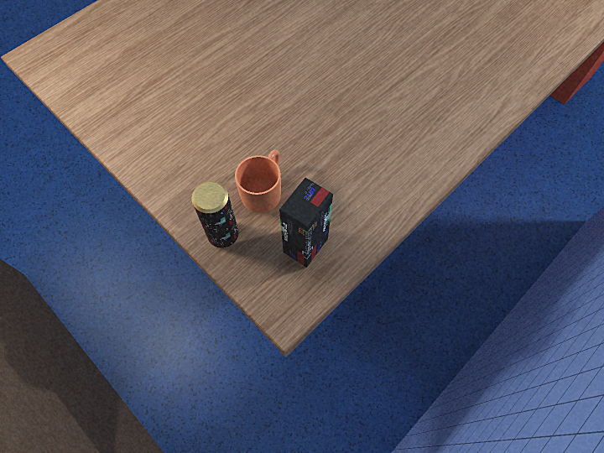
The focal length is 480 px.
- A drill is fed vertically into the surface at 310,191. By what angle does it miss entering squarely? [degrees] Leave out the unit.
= 0
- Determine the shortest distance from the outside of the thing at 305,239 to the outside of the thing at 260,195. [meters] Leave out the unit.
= 0.059
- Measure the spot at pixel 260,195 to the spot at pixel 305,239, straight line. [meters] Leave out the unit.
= 0.128
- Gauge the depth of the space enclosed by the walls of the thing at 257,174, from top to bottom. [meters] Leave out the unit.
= 0.066
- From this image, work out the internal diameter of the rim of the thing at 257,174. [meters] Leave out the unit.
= 0.068
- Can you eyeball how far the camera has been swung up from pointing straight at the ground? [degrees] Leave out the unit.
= 26
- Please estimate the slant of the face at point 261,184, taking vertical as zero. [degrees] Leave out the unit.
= 90
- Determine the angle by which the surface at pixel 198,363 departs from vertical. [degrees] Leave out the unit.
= 90
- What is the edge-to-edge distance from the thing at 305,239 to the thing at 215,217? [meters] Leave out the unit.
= 0.081
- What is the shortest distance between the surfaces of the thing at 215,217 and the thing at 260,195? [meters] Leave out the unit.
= 0.033
